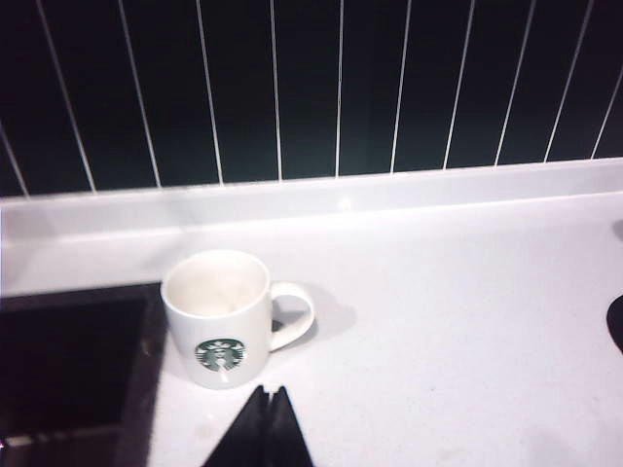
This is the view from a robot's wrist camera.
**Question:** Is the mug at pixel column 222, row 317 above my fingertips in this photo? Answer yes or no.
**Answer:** yes

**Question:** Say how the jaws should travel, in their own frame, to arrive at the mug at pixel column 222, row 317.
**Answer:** left by 66 mm, then down by 146 mm, then forward by 185 mm

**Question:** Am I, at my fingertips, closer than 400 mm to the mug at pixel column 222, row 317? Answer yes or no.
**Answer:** yes

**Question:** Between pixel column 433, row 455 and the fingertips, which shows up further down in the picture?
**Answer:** pixel column 433, row 455

